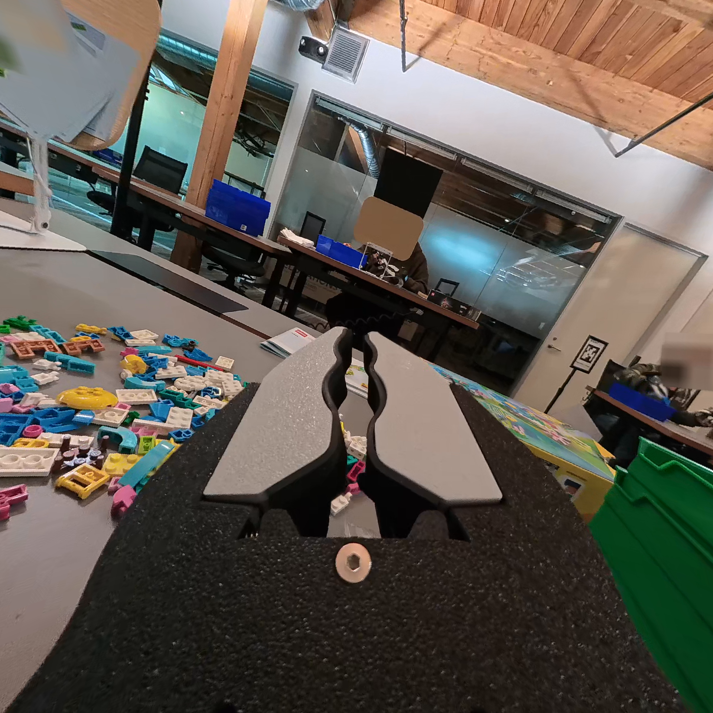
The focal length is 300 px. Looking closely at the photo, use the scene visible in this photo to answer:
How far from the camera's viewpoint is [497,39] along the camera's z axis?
298.4 cm

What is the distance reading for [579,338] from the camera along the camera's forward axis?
360.7cm

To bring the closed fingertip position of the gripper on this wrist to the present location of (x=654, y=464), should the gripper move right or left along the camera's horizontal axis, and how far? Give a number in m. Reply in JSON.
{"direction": "right", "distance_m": 0.192}

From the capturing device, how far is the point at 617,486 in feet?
0.689

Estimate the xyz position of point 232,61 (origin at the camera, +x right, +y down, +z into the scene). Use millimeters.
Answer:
(-964, -2287, 2322)

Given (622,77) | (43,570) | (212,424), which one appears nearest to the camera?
(212,424)

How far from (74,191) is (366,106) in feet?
11.647

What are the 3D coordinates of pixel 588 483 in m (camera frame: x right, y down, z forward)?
(0.250, 0.137, 0.323)

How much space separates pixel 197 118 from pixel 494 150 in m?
3.765

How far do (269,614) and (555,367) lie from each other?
14.600 ft

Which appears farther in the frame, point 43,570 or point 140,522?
point 43,570

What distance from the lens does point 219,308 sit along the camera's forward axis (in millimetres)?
504

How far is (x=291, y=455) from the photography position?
0.235 feet

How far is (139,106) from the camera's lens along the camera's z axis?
158.8 cm

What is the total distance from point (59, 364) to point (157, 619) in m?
0.266

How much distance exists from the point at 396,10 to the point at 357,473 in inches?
182.85

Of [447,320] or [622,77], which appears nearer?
[447,320]

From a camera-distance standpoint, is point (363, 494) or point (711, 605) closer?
point (711, 605)

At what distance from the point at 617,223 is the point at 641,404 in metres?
2.457

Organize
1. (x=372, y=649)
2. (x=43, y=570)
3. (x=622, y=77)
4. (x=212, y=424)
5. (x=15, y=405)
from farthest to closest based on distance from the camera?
(x=622, y=77) > (x=15, y=405) > (x=43, y=570) > (x=212, y=424) > (x=372, y=649)

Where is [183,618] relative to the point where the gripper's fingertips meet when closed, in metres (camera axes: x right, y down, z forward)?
(-0.025, 0.048, -0.100)

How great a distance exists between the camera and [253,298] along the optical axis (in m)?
3.582

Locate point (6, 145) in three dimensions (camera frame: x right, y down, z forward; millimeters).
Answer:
(-2345, -1415, 2004)

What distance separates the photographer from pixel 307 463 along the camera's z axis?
69mm

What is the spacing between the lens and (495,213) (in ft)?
11.416

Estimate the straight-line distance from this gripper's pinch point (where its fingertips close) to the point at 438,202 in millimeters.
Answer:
3986

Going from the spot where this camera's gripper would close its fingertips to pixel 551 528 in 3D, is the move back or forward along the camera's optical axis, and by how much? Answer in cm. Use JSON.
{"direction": "back", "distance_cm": 8.5}
